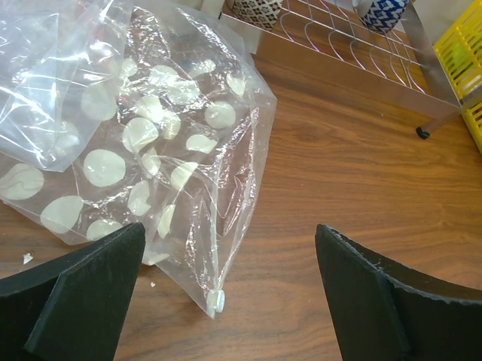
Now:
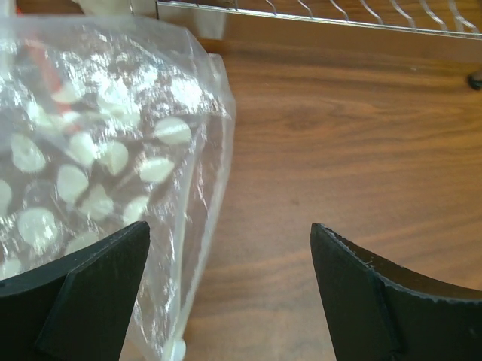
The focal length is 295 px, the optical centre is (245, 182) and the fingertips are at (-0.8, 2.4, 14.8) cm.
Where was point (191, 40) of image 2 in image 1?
[244, 46]
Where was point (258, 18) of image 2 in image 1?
[283, 40]
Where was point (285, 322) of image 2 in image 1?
[300, 293]
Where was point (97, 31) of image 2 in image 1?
[184, 15]
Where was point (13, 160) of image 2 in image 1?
[82, 107]
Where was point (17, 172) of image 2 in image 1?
[85, 118]
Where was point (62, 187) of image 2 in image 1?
[129, 137]
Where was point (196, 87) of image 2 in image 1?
[246, 80]
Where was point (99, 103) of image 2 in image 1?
[166, 76]
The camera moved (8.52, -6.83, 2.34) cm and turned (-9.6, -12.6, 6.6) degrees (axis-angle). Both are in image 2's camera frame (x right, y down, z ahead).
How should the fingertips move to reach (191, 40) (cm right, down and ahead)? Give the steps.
In image 1: (244, 46)
Lens distortion: small
Corrected for the turn = (244, 46) rotated by (9.6, 12.6, -6.6) degrees = (292, -26)
Shift in x = 292 - 191 = 101 px
Pixels from centre = 292 - 245 = 47 px
Depth = (focal length × move right - pixels from centre × move ahead) / shift = (295 × 8.52 - 47 × 2.34) / 101 = (2513.4 - 109.98) / 101 = 2403.42 / 101 = 23.8 cm
Right of the camera ≈ -4.4 cm
Down from the camera ≈ -11.6 cm
Offset = (right, down, depth) - fingertips = (-4.4, -11.6, 23.8) - (-0.8, 2.4, 14.8) = (-3.6, -14.0, 9.0) cm
Between the fingers? no
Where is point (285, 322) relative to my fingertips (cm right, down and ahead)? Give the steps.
In image 1: (300, 293)
Lens distortion: small
Corrected for the turn = (300, 293) rotated by (9.6, 12.6, -6.6) degrees = (377, 234)
Shift in x = 377 - 285 = 92 px
Pixels from centre = 377 - 245 = 132 px
Depth = (focal length × move right - pixels from centre × move ahead) / shift = (295 × 8.52 - 132 × 2.34) / 92 = (2513.4 - 308.88) / 92 = 2204.52 / 92 = 24.0 cm
Right of the camera = (x - centre x) × depth / focal length = (285 - 245) × 24.0 / 295 = 3.3 cm
Down from the camera = (y - centre y) × depth / focal length = (322 - 182) × 24.0 / 295 = 11.4 cm
Offset = (right, down, depth) - fingertips = (3.3, 11.4, 24.0) - (-0.8, 2.4, 14.8) = (4.1, 9.0, 9.2) cm
Between the fingers? no
